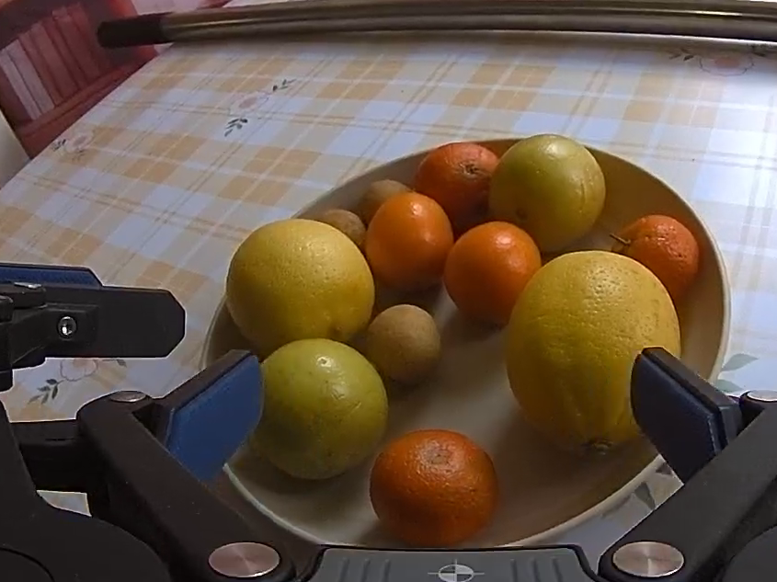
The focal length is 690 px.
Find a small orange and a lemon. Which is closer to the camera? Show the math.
Small orange: at (410, 237), depth ≈ 26.7 cm
Lemon: at (588, 312), depth ≈ 18.7 cm
Comparison: 18.7 < 26.7
Closer: lemon
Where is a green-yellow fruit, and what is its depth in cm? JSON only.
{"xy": [323, 420], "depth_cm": 20.6}
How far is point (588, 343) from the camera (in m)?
0.18
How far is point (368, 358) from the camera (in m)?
0.24
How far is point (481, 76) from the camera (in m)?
0.42
